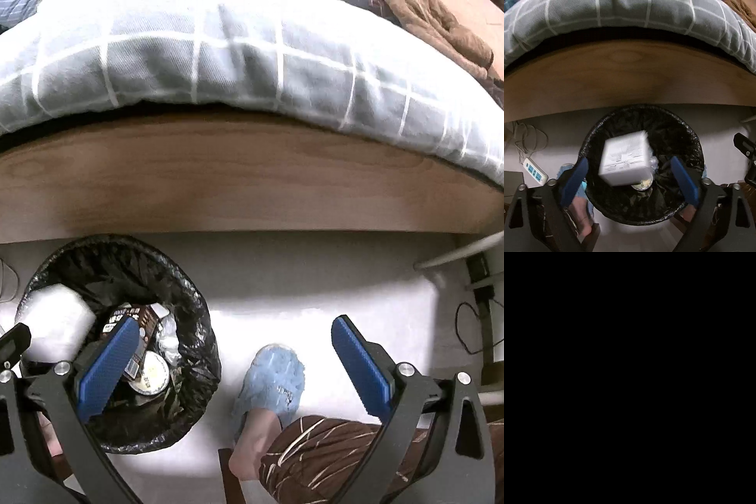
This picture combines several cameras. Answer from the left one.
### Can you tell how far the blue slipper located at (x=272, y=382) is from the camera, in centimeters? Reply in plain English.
Measured from the camera, the blue slipper located at (x=272, y=382) is 41.7 cm away.

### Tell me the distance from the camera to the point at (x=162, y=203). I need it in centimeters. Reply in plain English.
The estimated depth of the point at (x=162, y=203) from the camera is 22.8 cm.

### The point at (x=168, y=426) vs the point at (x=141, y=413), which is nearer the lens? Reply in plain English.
Out of the point at (x=168, y=426) and the point at (x=141, y=413), closest to the camera is the point at (x=168, y=426).

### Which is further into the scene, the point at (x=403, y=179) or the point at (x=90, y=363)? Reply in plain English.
Between the point at (x=90, y=363) and the point at (x=403, y=179), the one that lies farther from the camera is the point at (x=403, y=179).

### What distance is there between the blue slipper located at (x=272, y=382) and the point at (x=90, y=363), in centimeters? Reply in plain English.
Between the blue slipper located at (x=272, y=382) and the point at (x=90, y=363), the distance is 42.4 cm.

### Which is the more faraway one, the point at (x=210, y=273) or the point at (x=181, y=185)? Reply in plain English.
Depth comparison of the point at (x=210, y=273) and the point at (x=181, y=185): the farther is the point at (x=210, y=273).

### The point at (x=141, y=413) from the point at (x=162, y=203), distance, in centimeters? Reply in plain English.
A string stretched from the point at (x=141, y=413) to the point at (x=162, y=203) would measure 29.3 cm.

